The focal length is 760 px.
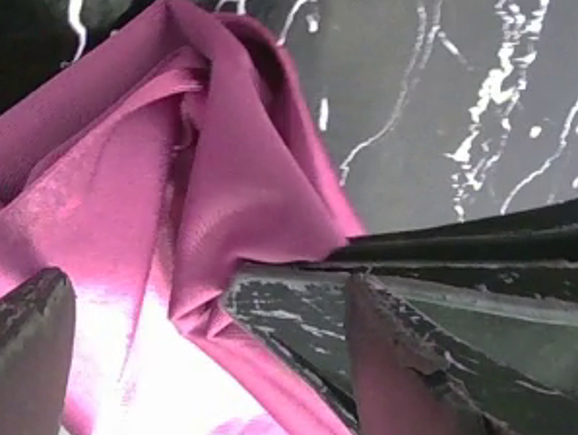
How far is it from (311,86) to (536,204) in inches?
5.38

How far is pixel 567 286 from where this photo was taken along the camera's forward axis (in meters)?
0.136

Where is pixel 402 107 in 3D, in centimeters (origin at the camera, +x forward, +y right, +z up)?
(23.4, 3.4, 3.4)

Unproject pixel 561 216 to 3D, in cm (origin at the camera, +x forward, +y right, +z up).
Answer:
(16.1, 5.6, 0.0)

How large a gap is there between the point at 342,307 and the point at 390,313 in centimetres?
3.1

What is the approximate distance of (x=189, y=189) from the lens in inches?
6.43

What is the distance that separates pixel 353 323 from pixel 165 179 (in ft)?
0.172

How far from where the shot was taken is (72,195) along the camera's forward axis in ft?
0.495

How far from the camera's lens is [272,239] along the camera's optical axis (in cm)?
16.0

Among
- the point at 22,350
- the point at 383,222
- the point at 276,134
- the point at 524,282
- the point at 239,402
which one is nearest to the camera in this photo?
the point at 22,350

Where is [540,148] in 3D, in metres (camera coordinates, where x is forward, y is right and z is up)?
(0.288, 0.093, 0.026)

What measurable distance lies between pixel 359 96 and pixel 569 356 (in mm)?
105

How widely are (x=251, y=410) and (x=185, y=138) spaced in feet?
0.348

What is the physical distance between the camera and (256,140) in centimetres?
15.8

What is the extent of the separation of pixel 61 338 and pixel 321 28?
11.1 cm

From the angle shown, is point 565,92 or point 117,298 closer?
point 117,298

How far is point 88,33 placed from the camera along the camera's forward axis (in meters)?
0.163

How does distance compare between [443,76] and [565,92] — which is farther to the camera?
[565,92]

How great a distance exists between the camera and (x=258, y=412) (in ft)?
0.783

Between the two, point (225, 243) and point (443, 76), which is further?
point (443, 76)

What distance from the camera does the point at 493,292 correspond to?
14.1 centimetres

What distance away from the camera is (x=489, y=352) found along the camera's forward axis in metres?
0.144

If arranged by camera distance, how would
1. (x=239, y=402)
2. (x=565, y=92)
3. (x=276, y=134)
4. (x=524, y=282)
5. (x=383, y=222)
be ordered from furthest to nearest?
1. (x=565, y=92)
2. (x=383, y=222)
3. (x=239, y=402)
4. (x=276, y=134)
5. (x=524, y=282)
